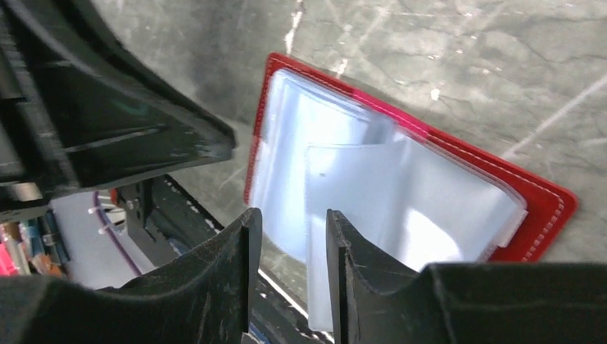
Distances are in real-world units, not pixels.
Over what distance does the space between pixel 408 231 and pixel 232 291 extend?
0.101 meters

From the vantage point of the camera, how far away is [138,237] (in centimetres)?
40.1

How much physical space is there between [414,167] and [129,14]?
0.269m

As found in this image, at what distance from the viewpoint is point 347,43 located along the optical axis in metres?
0.169

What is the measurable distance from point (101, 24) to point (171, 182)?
0.165 m

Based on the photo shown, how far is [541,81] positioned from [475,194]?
0.158 feet

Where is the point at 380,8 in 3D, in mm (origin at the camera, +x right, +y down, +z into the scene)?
(33, -71, 154)

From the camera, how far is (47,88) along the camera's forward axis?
0.162 metres

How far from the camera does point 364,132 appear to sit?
0.541 feet

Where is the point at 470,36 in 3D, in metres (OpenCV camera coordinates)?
(0.063, -0.051, 0.133)

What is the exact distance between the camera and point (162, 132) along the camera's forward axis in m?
0.189

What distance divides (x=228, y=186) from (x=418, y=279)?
240mm

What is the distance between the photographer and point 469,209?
0.147 meters

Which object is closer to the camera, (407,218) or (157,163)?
(407,218)

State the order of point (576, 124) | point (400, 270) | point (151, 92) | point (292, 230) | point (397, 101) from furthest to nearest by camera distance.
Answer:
point (292, 230) > point (151, 92) > point (397, 101) > point (576, 124) > point (400, 270)

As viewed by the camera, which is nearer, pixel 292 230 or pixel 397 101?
pixel 397 101

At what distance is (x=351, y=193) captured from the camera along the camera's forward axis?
0.172 meters

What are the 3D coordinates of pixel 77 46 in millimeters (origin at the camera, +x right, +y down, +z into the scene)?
(-103, -57, 161)

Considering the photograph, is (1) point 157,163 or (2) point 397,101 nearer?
(2) point 397,101

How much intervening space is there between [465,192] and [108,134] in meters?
0.175

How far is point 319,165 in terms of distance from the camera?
172mm

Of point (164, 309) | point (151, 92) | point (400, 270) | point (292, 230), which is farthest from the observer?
point (292, 230)

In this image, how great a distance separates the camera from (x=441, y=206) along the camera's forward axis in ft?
0.509
